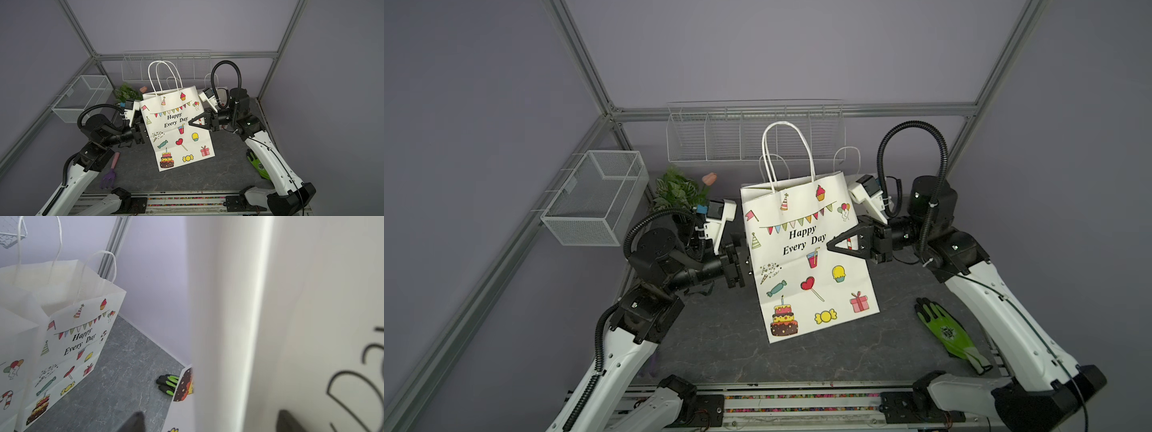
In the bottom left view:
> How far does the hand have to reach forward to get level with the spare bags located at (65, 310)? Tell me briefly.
That'd be 9.4 in.
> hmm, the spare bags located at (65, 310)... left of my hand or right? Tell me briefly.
Left.
